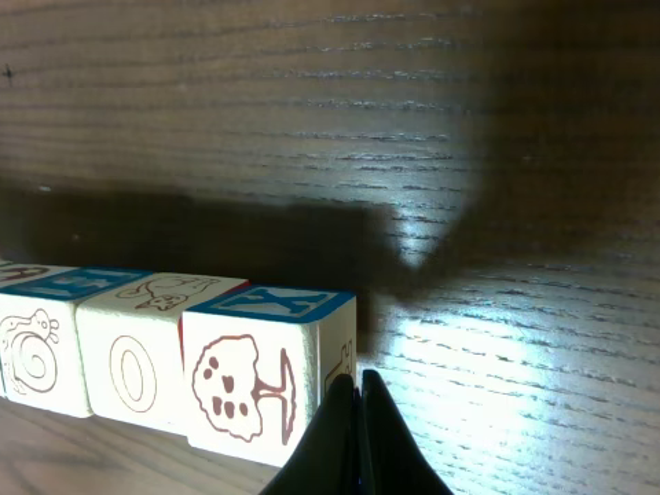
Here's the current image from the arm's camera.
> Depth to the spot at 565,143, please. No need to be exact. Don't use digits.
eight centimetres
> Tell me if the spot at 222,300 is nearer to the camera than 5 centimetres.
no
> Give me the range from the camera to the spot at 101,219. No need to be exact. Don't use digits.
fourteen centimetres
